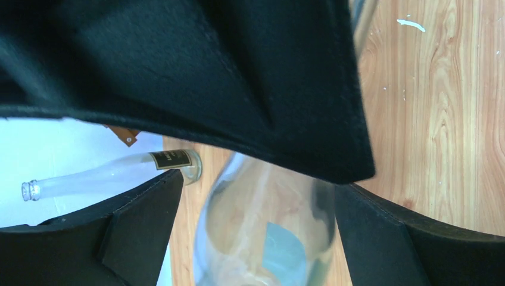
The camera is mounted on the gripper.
<question>Starting at the gripper's fingertips, how far do you go along each camera axis (x right, y up, z backward) to get to the wine bottle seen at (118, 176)? Answer in centimetres as x, y, z.</question>
<answer>(-24.9, -3.6, -31.1)</answer>
<question>the fingertips are the origin. camera axes are x right, y up, z backward. where is the brown paper label, in centimetres?</question>
<answer>(-17.3, -1.0, -38.1)</answer>
